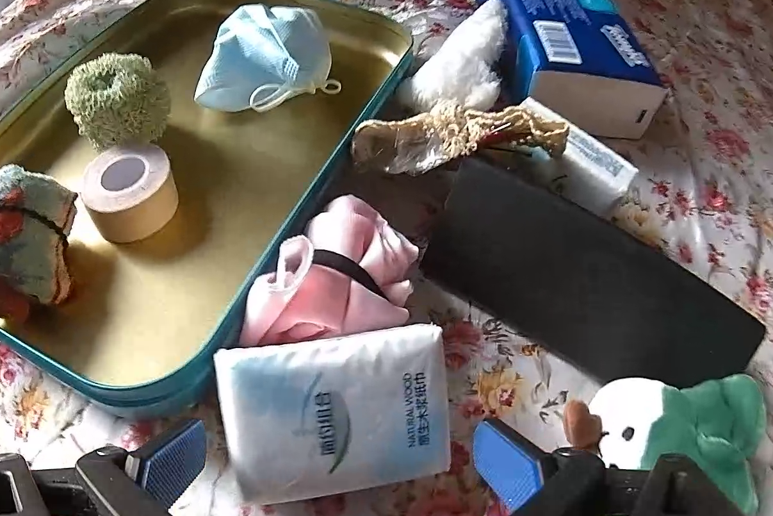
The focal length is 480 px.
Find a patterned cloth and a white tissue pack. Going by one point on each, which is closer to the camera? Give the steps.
Patterned cloth: at (724, 211), depth: about 24.4 cm
White tissue pack: at (355, 411), depth: about 14.8 cm
Comparison: 14.8 < 24.4
Closer to the camera: white tissue pack
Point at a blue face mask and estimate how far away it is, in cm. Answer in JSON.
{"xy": [273, 55], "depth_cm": 24.4}
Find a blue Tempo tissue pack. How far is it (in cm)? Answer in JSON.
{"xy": [571, 55], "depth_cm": 22.8}
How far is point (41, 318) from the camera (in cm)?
19.6
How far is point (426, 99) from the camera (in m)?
0.25
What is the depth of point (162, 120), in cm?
23.0
